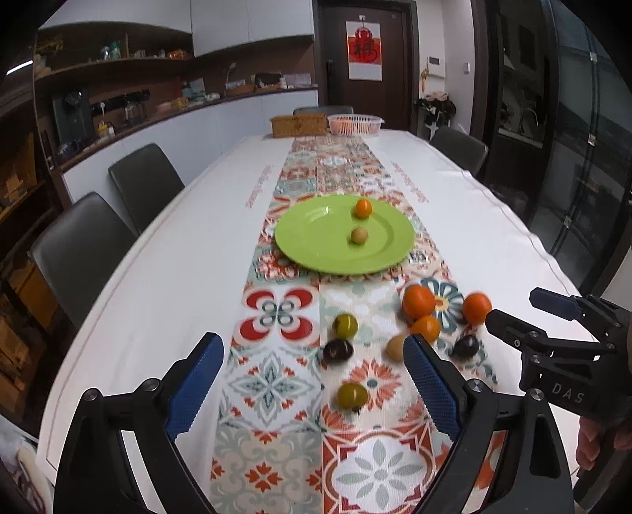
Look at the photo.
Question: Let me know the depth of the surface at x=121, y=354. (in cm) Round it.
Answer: 23 cm

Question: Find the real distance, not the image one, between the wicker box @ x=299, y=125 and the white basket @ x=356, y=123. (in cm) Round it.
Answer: 26 cm

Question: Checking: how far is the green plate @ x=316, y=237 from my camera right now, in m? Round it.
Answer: 0.38 m

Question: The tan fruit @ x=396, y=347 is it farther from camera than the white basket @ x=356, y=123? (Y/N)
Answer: N

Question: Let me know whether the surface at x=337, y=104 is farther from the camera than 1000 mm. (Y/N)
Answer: Y

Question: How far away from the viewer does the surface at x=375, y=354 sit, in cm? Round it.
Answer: 23 cm

